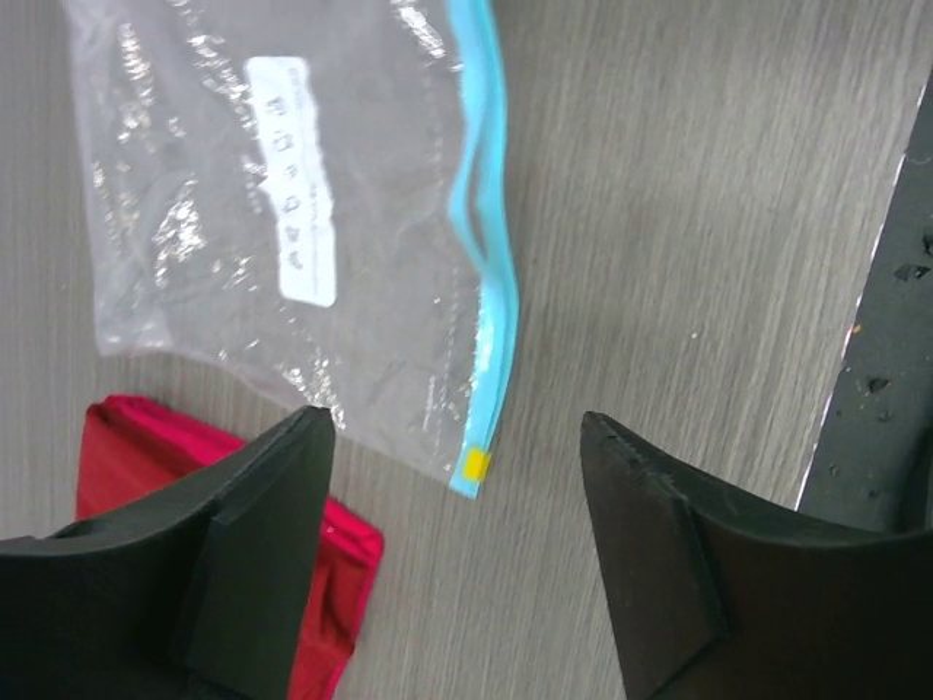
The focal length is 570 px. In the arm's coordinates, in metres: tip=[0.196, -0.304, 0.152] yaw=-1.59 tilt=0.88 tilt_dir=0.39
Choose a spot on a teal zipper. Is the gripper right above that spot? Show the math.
Teal zipper: at (493, 248)
Where the gripper would land: (585, 367)
Error right in the picture ≈ -0.045 m
Error up in the picture ≈ 0.057 m
Picture right, in the arm's axes = (cos(yaw), sin(yaw)) = (cos(-1.59), sin(-1.59)) = (-0.019, -1.000)
Picture up, in the arm's axes = (-sin(yaw), cos(yaw)) = (1.000, -0.019)
Move = error right × picture right + error up × picture up = -0.045 × (-0.019, -1.000) + 0.057 × (1.000, -0.019) = (0.058, 0.044) m
New position = tip + move = (0.196, -0.304) + (0.058, 0.044) = (0.254, -0.260) m
Length of the move = √(0.058² + 0.044²) = 0.073 m
Lined up (within 0.02 m)? 0.073 ≥ 0.02, so no
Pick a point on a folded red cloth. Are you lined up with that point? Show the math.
Folded red cloth: at (133, 452)
Where the gripper would land: (585, 367)
Error right in the picture ≈ -0.266 m
Error up in the picture ≈ -0.061 m
Picture right, in the arm's axes = (cos(yaw), sin(yaw)) = (cos(-1.59), sin(-1.59)) = (-0.019, -1.000)
Picture up, in the arm's axes = (-sin(yaw), cos(yaw)) = (1.000, -0.019)
Move = error right × picture right + error up × picture up = -0.266 × (-0.019, -1.000) + (-0.061) × (1.000, -0.019) = (-0.056, 0.267) m
New position = tip + move = (0.196, -0.304) + (-0.056, 0.267) = (0.140, -0.037) m
Length of the move = √((-0.056)² + 0.267²) = 0.273 m
Lined up (within 0.02 m)? 0.273 ≥ 0.02, so no
